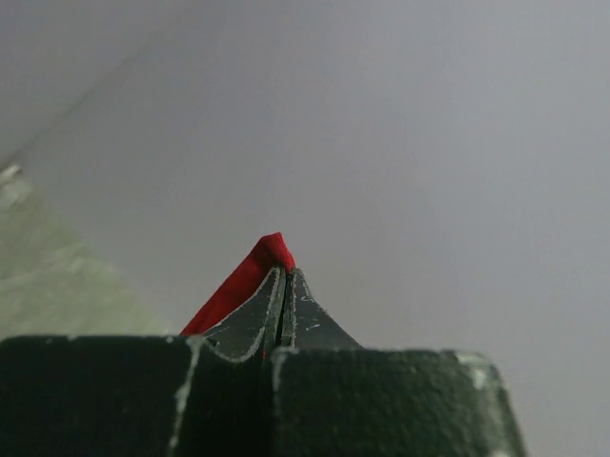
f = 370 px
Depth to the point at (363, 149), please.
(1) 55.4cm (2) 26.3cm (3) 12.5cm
1
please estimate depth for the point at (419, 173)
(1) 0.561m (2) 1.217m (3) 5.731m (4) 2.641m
1
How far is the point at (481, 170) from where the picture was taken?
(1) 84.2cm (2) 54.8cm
2
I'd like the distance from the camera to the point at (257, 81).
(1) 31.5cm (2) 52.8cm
2
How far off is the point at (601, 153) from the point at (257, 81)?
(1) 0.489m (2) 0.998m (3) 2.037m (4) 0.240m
1
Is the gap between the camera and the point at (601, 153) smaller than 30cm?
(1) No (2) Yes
1
